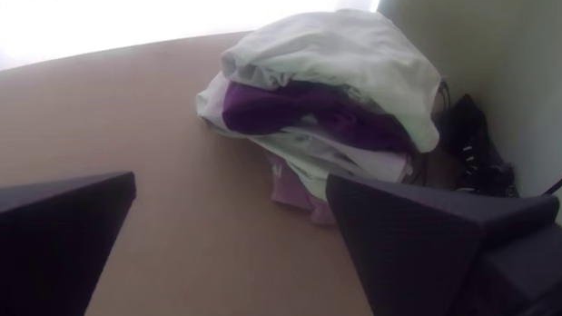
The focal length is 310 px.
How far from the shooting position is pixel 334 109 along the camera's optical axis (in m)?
0.34

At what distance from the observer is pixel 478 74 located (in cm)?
131.9

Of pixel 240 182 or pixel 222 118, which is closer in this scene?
pixel 222 118

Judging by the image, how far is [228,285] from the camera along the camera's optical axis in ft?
1.12

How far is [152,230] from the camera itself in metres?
0.36

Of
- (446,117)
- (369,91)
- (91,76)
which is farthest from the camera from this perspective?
(446,117)

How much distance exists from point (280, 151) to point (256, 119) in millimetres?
56

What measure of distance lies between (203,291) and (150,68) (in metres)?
0.38

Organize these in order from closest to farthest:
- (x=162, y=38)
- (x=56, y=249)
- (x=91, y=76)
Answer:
(x=56, y=249) < (x=91, y=76) < (x=162, y=38)

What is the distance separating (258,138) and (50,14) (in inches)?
25.09

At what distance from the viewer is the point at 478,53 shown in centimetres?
117.0

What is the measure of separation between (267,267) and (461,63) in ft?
4.27

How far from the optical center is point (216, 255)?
0.36 metres

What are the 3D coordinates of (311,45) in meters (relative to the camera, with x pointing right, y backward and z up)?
(0.036, -0.329, 0.122)

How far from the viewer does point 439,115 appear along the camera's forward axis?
1541 millimetres

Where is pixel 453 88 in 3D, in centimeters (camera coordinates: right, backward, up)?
(86.8, -135.6, 29.8)

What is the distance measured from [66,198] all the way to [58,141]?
0.44m

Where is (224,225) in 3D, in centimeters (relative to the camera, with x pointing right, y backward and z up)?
(-6.7, -37.9, -8.5)

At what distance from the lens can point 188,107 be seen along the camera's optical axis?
462 mm

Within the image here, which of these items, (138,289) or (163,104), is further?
(163,104)

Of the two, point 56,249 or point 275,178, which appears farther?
point 275,178

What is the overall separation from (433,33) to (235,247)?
1.03 metres

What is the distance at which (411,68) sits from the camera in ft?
1.16
